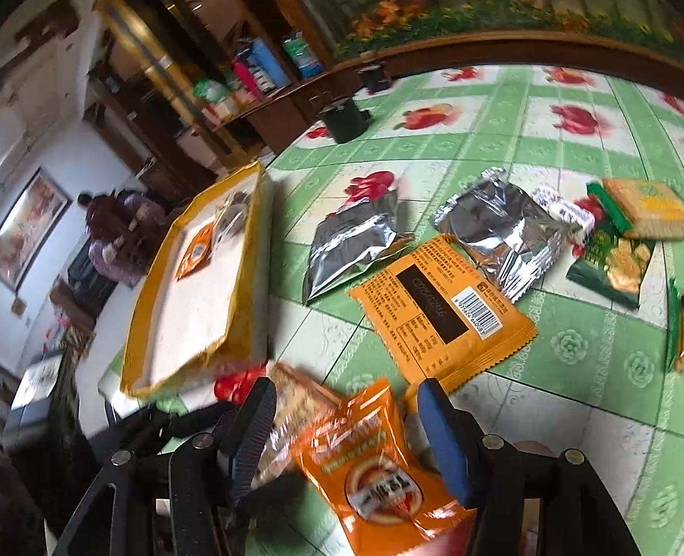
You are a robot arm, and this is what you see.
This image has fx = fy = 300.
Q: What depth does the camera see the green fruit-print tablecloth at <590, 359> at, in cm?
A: 11 centimetres.
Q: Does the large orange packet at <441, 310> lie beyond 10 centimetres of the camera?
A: Yes.
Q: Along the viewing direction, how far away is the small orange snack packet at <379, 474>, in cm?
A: 11 centimetres.
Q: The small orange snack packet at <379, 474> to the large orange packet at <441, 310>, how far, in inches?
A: 4 inches.
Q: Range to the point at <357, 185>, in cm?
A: 31 centimetres.
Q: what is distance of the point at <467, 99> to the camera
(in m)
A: 0.34 metres.
